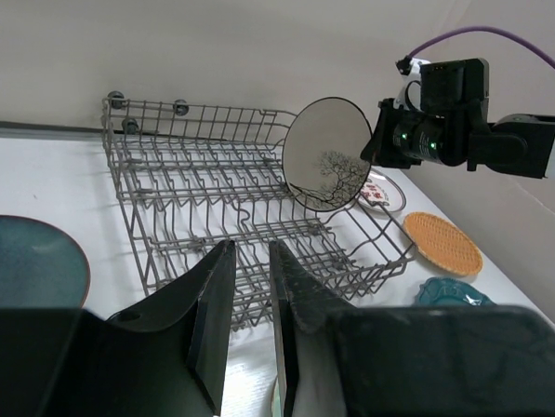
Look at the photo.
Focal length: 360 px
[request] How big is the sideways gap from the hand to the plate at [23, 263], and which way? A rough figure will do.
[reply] 285 millimetres to the left
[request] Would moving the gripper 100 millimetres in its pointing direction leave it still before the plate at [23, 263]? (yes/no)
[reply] yes
